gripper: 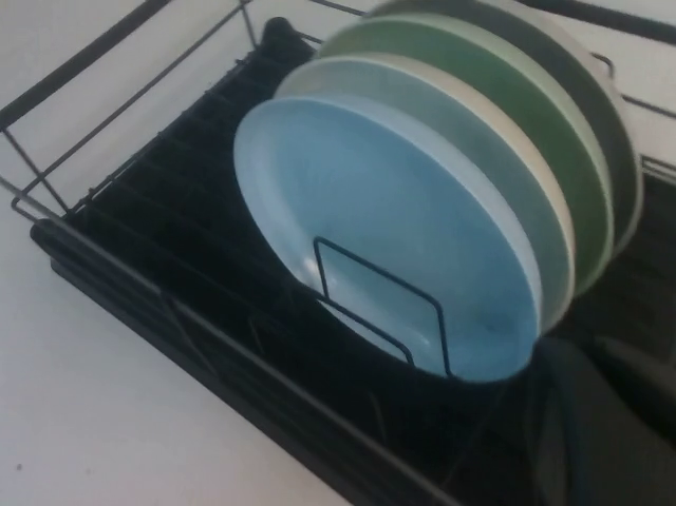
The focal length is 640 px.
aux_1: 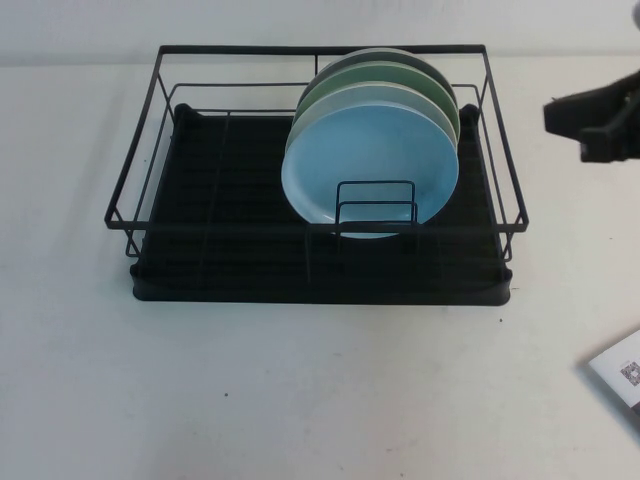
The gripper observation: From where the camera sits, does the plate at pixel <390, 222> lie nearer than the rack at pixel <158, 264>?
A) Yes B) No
A)
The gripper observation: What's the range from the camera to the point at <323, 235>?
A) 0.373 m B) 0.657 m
A)
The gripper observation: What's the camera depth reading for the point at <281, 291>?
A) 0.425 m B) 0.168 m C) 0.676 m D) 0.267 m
A)
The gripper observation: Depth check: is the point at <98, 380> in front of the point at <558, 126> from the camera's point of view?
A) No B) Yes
A)
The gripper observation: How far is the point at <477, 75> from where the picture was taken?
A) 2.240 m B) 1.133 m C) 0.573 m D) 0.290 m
D)
